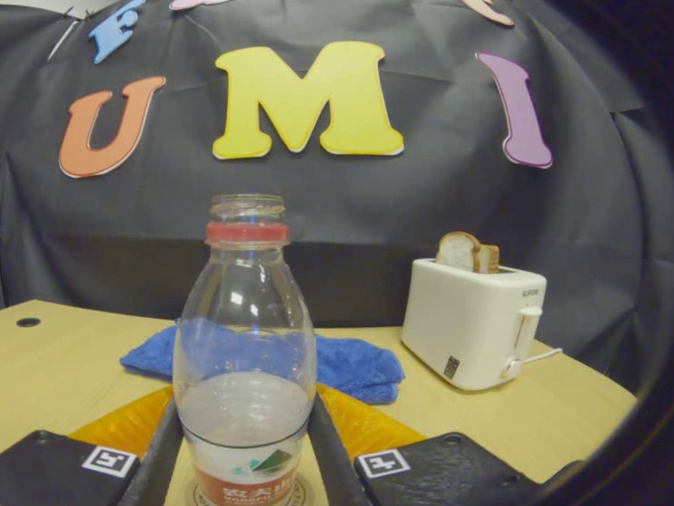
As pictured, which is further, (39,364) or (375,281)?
(375,281)

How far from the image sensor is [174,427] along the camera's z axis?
8.5 centimetres

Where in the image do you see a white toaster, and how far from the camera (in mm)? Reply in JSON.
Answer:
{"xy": [474, 319], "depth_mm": 314}

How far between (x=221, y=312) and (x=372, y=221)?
16.77 inches

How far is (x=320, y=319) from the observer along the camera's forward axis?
1.787ft

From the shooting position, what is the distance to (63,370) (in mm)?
224

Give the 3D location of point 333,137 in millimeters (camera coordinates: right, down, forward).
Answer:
(5, -230, 485)

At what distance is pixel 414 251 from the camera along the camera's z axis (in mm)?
506

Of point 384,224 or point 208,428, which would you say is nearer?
point 208,428

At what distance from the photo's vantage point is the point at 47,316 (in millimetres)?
380

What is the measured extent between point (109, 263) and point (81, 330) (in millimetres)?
208

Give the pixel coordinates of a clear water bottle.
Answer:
[244, 361]

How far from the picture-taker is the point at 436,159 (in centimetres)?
47.8

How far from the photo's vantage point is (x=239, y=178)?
49.9cm

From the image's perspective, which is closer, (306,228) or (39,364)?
(39,364)

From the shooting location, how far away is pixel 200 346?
0.09 m

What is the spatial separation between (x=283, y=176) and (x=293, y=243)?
5.42 inches

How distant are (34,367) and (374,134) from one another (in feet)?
2.25

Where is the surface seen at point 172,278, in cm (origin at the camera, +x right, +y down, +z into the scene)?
(-32.2, 5.8, 51.1)
